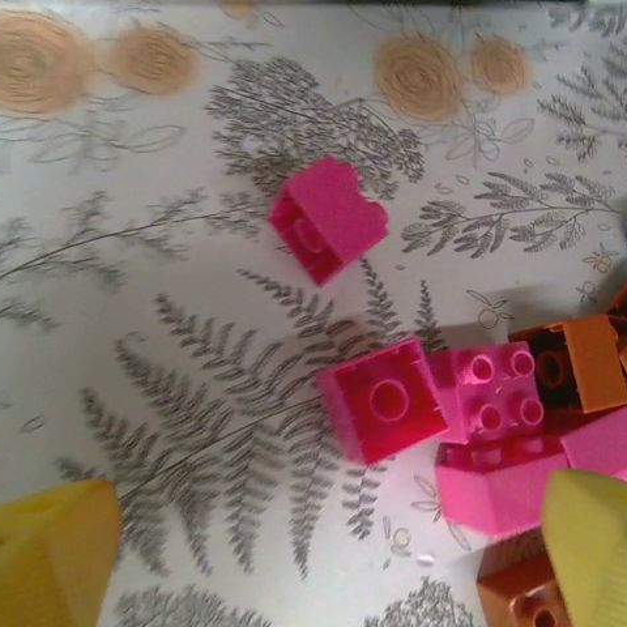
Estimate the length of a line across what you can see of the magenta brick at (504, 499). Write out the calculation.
Actual span ≈ 2.7 cm
Edge pixels: (499, 442), (508, 535)
Apparent span = √((508 - 499)² + (535 - 442)²) = 93 px
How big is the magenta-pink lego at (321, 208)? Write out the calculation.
Actual span ≈ 3.1 cm
Edge pixels: (297, 176), (359, 258)
Apparent span = √((359 - 297)² + (258 - 176)²) = 103 px
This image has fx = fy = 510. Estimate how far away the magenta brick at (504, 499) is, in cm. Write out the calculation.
Distance = focal length × actual span / apparent span = 510 × 2.7 / 93 = 14.8 cm
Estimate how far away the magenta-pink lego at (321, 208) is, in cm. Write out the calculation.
Distance = focal length × actual span / apparent span = 510 × 3.1 / 103 = 15.3 cm
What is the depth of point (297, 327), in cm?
17.9
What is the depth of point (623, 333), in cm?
19.6
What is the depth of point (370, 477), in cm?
17.5
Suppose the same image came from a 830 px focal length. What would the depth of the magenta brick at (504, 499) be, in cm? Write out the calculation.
Distance = focal length × actual span / apparent span = 830 × 2.7 / 93 = 24.1 cm
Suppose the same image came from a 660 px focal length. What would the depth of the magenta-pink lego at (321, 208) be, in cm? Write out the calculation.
Distance = focal length × actual span / apparent span = 660 × 3.1 / 103 = 19.9 cm
